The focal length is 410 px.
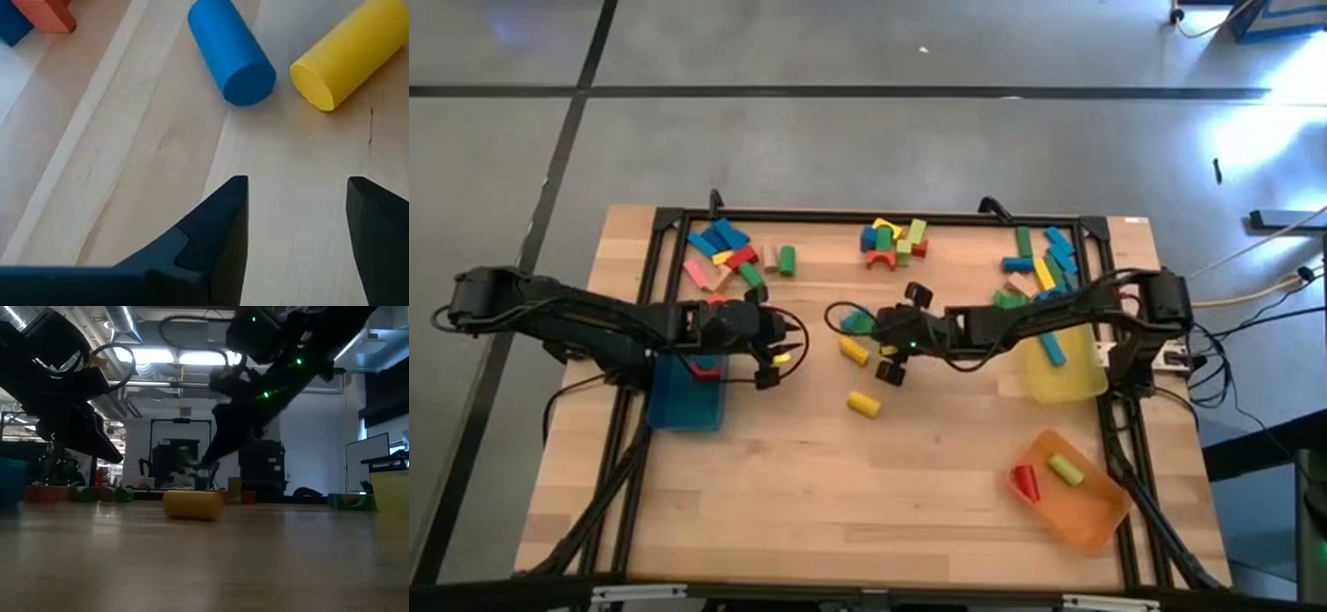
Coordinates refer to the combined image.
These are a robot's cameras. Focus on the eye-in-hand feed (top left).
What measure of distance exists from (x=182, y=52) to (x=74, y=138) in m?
0.079

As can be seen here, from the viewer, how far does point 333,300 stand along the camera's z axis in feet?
0.518

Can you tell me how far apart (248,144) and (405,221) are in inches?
5.11

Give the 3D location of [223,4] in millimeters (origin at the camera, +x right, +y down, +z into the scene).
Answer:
(11, -82, 218)

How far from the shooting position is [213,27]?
211 mm

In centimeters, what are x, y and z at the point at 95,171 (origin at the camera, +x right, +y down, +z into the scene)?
(-5.6, 0.9, 22.2)

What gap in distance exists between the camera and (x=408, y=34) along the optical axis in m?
0.187

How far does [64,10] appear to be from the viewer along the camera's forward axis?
27.5 centimetres

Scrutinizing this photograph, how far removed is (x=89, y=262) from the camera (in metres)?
0.198

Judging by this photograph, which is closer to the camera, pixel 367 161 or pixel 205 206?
pixel 205 206

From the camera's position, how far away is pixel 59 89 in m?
0.260

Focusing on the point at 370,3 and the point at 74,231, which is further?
the point at 74,231

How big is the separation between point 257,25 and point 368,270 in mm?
182

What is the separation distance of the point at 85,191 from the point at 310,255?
0.388ft

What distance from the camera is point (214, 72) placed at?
206 millimetres

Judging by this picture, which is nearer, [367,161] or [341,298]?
[341,298]

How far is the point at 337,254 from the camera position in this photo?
0.165 metres
